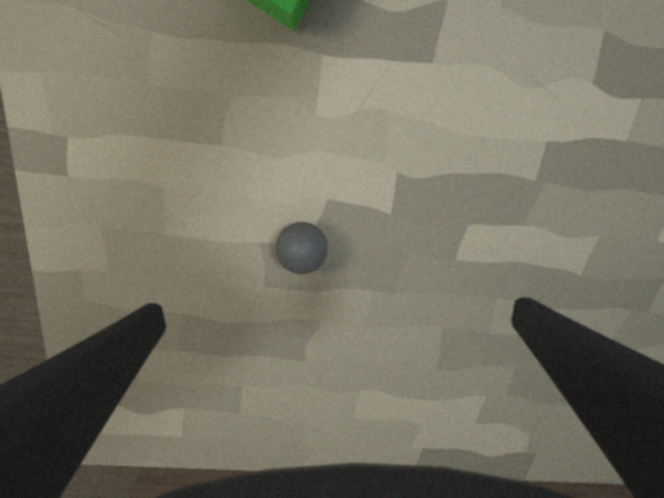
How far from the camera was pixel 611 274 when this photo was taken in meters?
0.343

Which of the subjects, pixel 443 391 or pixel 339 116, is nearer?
pixel 339 116

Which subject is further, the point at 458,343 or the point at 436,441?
the point at 436,441

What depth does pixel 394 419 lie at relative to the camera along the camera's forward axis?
389mm

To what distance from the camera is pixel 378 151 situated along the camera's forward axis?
29.2cm

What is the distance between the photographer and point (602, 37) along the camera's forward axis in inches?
10.73

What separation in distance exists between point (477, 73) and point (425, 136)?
0.192ft

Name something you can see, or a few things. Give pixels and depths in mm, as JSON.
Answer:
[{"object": "ball", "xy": [301, 248], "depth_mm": 272}]

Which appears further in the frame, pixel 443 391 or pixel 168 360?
pixel 443 391

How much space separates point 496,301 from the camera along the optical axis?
1.134 feet

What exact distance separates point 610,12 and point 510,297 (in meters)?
0.236

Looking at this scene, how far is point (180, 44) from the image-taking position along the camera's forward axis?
0.848ft

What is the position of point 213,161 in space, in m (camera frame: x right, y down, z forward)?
(-0.094, -0.070, 0.287)

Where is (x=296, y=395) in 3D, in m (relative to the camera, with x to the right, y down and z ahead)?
(-0.037, 0.150, 0.371)

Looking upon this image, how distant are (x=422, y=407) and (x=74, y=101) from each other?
416mm

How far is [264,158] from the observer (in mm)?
289

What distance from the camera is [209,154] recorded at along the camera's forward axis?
0.936ft

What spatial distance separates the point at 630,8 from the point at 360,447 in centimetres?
45.9
